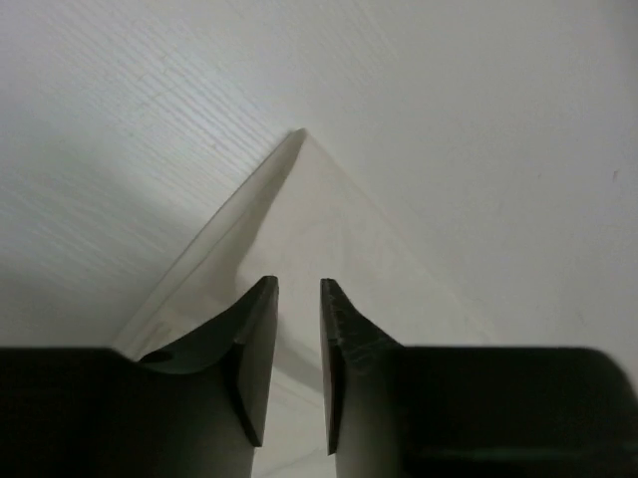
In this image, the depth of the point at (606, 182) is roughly 401 millimeters.
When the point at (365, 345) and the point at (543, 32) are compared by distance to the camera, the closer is the point at (365, 345).
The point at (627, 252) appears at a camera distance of 444 millimeters.
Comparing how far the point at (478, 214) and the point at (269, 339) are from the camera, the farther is the point at (478, 214).
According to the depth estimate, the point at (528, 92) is 322 millimeters from the camera.
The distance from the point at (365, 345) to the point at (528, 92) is 328 millimeters.
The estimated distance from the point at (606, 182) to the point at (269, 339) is 422 millimeters.
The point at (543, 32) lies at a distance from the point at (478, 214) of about 165 millimeters.
